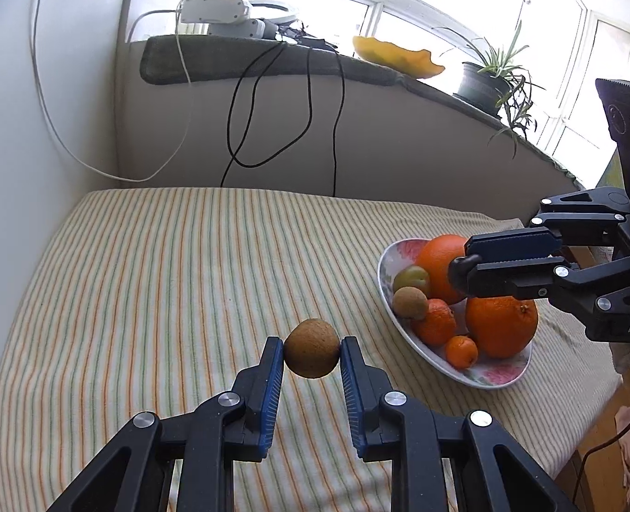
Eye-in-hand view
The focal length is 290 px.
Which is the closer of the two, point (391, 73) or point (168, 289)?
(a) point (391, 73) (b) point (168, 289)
b
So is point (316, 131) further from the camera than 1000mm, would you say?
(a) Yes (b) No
b
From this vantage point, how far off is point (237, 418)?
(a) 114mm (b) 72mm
b
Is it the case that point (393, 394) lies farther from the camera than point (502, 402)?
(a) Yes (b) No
b
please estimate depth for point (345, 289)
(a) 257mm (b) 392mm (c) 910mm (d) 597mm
a
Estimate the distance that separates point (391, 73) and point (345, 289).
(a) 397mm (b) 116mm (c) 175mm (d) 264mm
a
